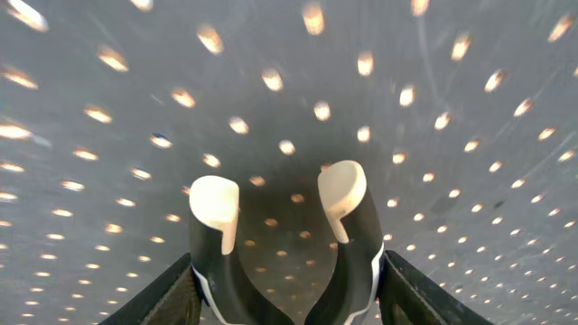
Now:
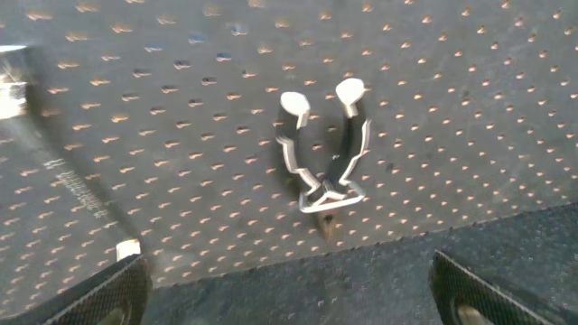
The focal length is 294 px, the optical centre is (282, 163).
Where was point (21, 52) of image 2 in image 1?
out of view
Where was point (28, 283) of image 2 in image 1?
out of view
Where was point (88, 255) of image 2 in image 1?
out of view
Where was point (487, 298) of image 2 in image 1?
on the gripper
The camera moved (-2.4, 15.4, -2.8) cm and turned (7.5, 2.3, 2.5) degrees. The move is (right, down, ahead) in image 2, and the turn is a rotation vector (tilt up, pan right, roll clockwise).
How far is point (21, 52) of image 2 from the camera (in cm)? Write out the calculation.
In image 1: out of view, so can't triangulate
Depth by eye ≈ 16.5 cm
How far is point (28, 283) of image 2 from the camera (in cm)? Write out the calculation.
In image 1: out of view, so can't triangulate
Depth by eye ≈ 27.0 cm
